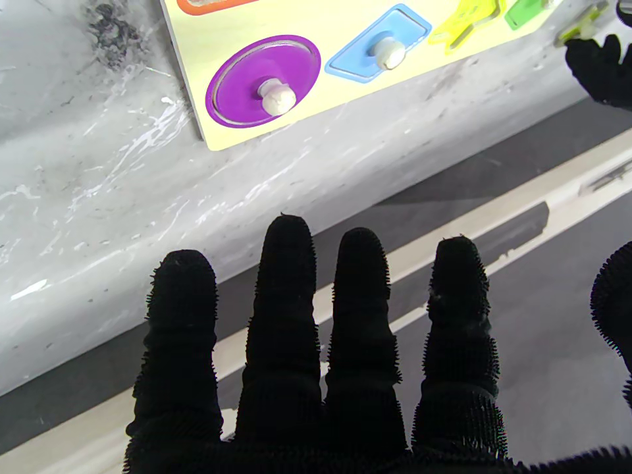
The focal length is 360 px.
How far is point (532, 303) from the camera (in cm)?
57.0
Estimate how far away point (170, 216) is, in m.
0.213
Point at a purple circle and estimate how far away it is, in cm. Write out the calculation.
Location: (280, 58)
Edges: (211, 117), (313, 45)
Apparent size = sqrt((313 - 211)**2 + (117 - 45)**2) = 125 px
Actual size ~ 4.9 cm
Distance from the camera = focal length * actual size / apparent size = 360 * 4.9 / 125 = 14.1 cm
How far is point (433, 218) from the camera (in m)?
0.549
